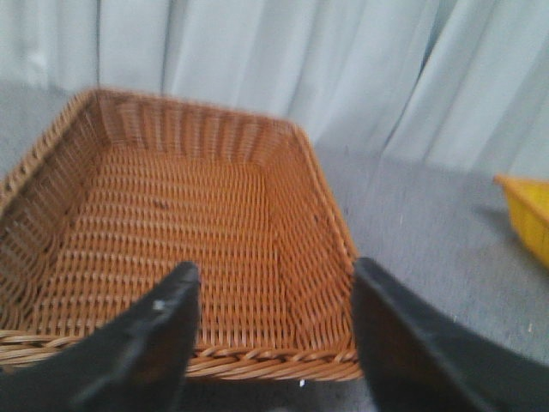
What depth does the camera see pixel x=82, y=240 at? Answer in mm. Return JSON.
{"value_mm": 319}
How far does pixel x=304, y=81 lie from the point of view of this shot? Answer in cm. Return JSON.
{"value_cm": 60.7}
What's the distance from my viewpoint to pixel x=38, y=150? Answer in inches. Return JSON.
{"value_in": 12.2}
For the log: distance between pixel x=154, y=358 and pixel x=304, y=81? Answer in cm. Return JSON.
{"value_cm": 56.5}
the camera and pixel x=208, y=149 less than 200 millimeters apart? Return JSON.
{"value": false}
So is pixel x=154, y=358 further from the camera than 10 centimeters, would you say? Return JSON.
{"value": false}
